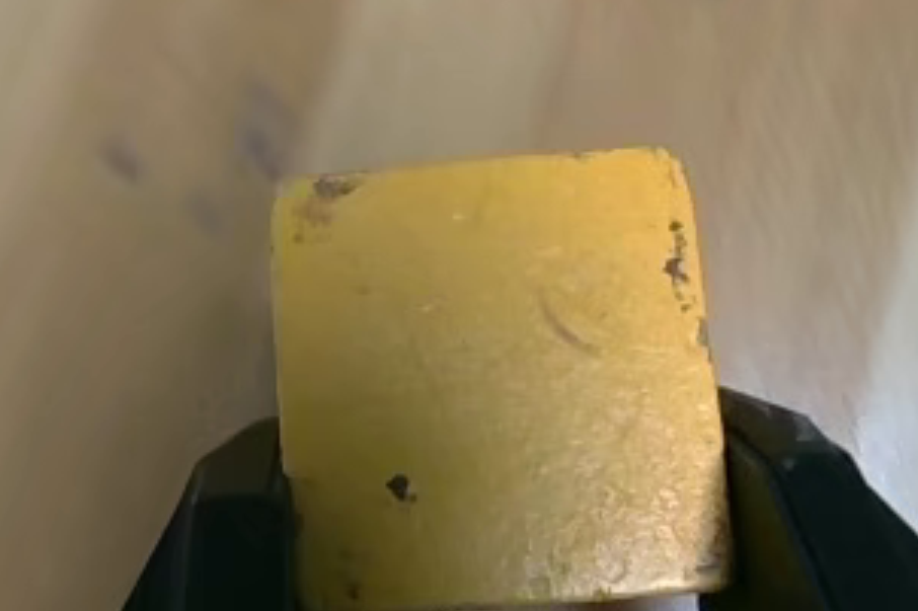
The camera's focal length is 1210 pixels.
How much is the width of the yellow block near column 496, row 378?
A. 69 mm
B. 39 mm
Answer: B
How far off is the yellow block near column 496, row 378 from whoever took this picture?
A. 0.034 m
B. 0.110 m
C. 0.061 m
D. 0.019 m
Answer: B
